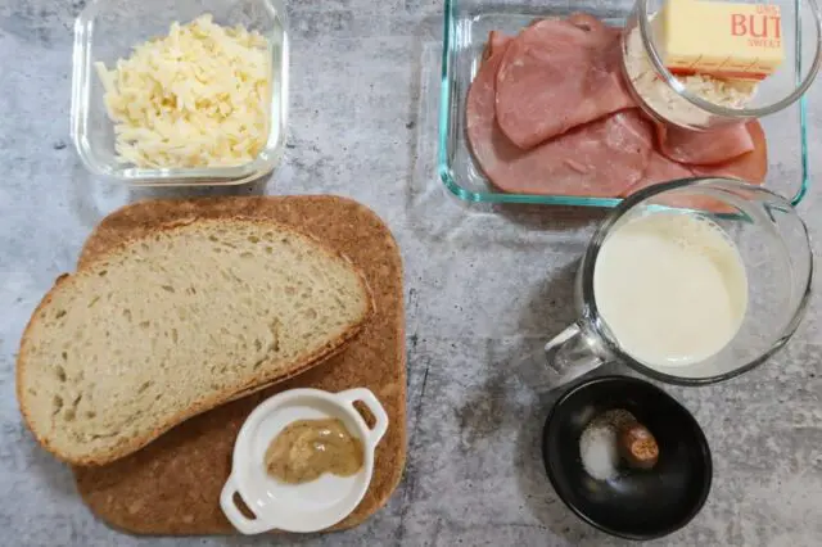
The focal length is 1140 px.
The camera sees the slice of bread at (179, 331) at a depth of 23 inches.
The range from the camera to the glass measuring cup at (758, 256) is 23 inches.
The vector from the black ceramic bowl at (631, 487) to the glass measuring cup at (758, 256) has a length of 5 inches.
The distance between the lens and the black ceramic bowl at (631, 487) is 23 inches.
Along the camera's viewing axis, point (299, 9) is 25 inches out.
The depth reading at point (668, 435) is 23 inches.
